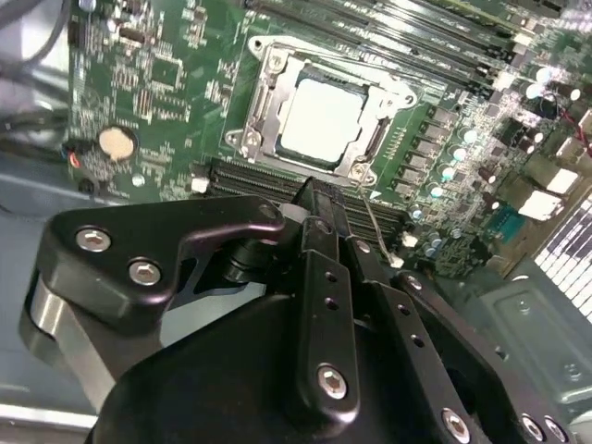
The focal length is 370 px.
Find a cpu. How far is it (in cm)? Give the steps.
Location: (323, 119)
Endpoints: (309, 157), (334, 86)
Apparent span = √((334 − 309)² + (157 − 86)²) = 75 px
True span ≈ 4.4 cm
Distance from the camera = focal length × true span ÷ apparent span = 370 × 4.4 ÷ 75 = 21.7 cm
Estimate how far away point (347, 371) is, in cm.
6.8
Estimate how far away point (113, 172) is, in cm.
23.9
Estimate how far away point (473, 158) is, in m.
0.245
